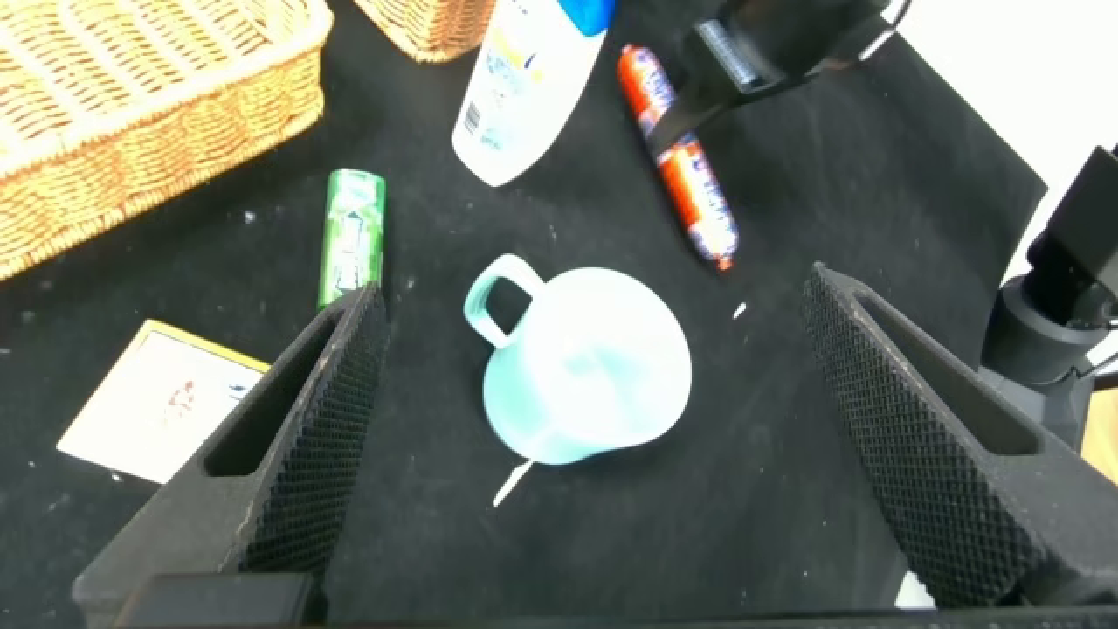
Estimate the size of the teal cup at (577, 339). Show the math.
Real size ≈ 7.7 cm
Edges: (563, 273), (602, 452)
Size in pixels = √((602 − 563)² + (452 − 273)²) = 183 px
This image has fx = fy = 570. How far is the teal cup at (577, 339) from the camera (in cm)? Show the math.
Distance = focal length × real size ÷ size in pixels = 570 × 7.7 ÷ 183 = 24.0 cm
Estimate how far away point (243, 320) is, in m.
0.279
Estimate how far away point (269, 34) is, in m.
0.324
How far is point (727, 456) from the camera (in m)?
0.348
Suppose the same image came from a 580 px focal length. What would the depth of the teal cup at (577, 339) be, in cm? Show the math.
Distance = focal length × real size ÷ size in pixels = 580 × 7.7 ÷ 183 = 24.4 cm
